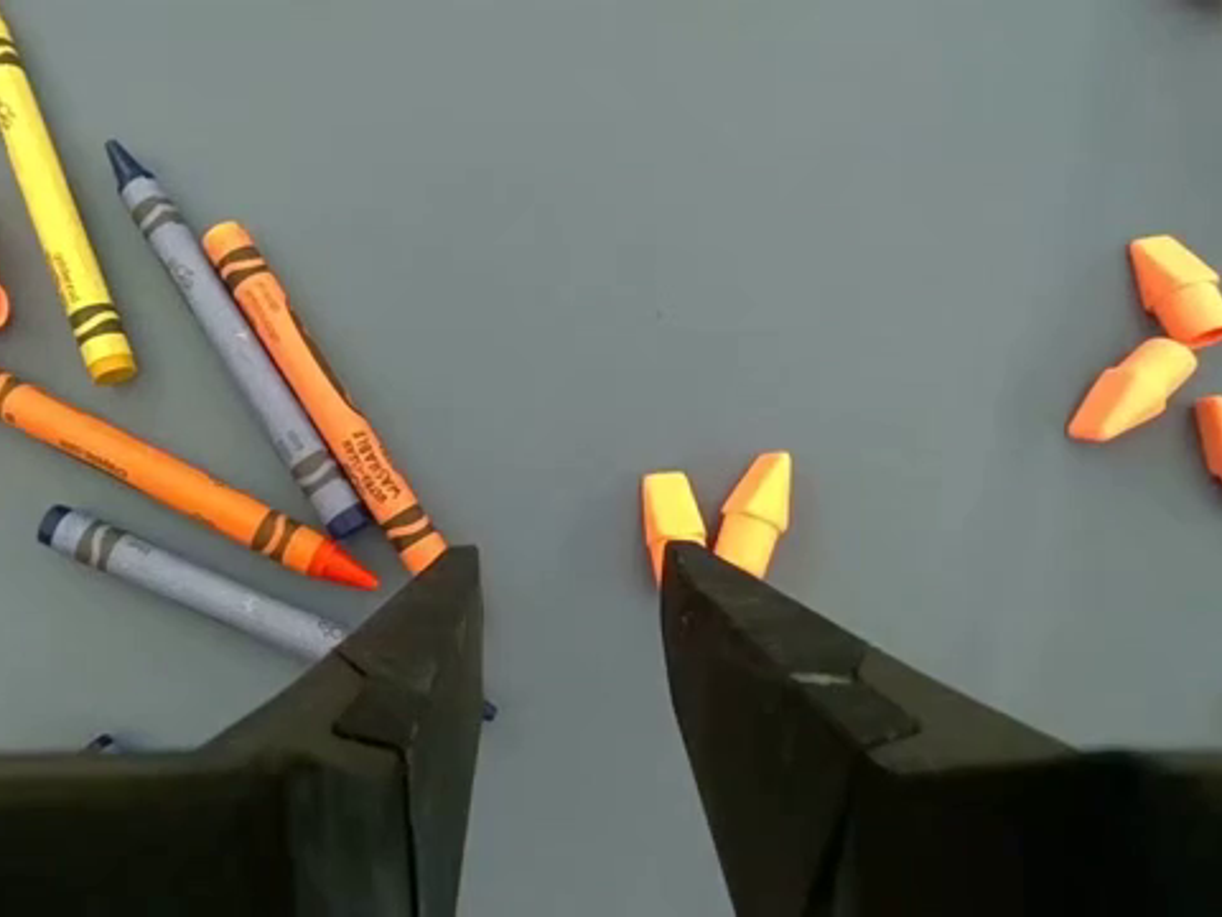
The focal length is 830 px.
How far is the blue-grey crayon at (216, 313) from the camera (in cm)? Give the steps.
Physical size ≈ 9.3 cm
Edge pixels: (109, 142), (353, 530)
Size in the image = √((353 − 109)² + (530 − 142)²) = 458 px
Depth = focal length × physical size ÷ size in the image = 830 × 9.3 ÷ 458 = 16.9 cm
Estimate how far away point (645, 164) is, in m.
0.17
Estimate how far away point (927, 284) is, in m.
0.17
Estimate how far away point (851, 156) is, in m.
0.17
